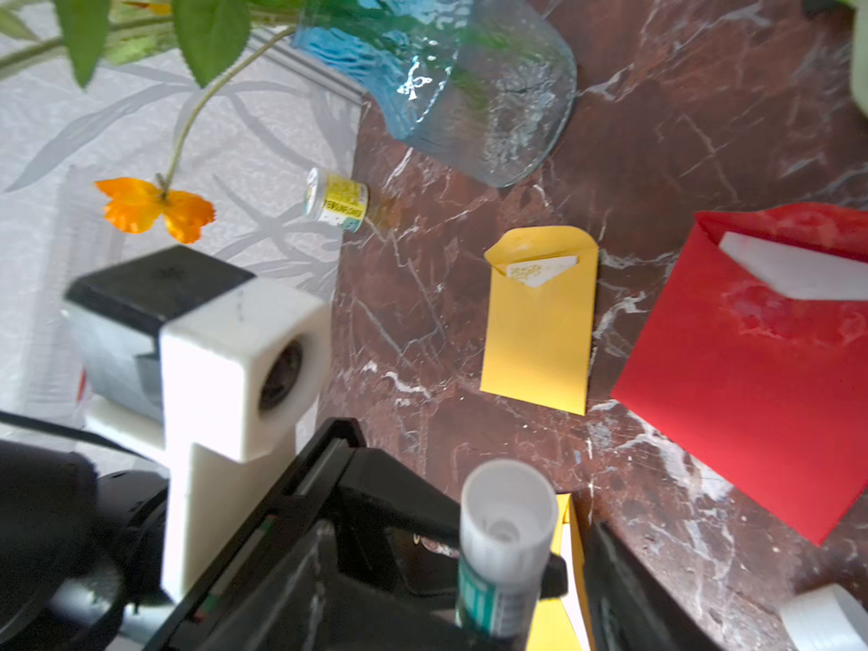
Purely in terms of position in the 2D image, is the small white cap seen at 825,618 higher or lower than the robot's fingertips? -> lower
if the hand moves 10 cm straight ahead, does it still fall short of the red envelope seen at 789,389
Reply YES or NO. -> NO
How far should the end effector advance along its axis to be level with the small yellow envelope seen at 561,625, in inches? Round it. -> 3 in
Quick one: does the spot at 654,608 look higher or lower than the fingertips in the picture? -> lower
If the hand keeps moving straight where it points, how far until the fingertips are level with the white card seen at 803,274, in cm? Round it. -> 10 cm
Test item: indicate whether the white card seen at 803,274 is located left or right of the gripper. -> right
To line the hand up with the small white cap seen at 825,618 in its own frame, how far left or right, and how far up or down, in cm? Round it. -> right 14 cm, then down 7 cm
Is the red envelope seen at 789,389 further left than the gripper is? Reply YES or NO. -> NO
